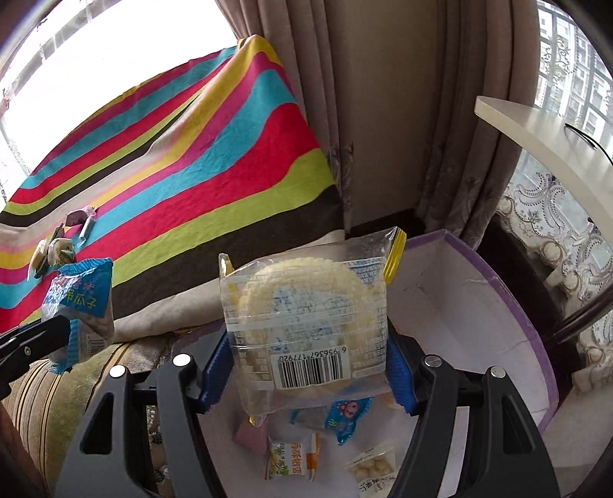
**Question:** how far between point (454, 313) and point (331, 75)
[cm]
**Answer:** The distance is about 51.1 cm.

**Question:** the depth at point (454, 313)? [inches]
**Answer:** Maybe 9.8 in.

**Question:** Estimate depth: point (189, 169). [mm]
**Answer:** Close to 301 mm.

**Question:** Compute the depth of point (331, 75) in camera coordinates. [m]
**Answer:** I'd say 0.405 m.

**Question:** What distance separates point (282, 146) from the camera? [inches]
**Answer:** 9.0 in from the camera.

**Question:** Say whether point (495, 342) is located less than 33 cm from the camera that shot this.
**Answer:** Yes.

